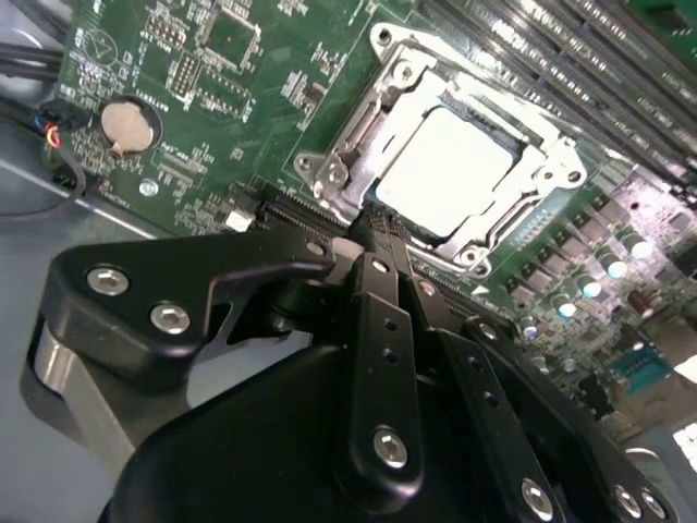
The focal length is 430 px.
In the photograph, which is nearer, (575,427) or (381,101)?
(575,427)

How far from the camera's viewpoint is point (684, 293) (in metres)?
0.204

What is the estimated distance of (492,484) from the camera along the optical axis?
0.065 m

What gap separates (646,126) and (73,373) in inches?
7.57

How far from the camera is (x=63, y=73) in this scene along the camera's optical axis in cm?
16.2

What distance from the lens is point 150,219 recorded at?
0.195 meters

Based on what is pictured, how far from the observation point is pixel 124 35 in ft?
0.503

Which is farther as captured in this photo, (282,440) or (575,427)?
(575,427)

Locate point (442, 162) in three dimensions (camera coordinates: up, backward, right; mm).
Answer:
(37, -166, 37)

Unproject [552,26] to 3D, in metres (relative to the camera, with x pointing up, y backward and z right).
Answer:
(0.078, -0.143, 0.069)

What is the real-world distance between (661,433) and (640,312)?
6.4 cm

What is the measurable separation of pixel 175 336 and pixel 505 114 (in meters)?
0.143

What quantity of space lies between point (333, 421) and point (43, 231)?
0.502 feet

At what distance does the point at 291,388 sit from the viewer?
0.074m

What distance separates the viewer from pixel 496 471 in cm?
6.6

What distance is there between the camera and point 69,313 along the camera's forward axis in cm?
6.5

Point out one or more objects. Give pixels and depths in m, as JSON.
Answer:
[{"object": "round coin battery", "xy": [129, 124], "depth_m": 0.165}, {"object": "cpu cover", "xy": [359, 121], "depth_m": 0.161}]

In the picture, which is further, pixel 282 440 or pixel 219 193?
pixel 219 193
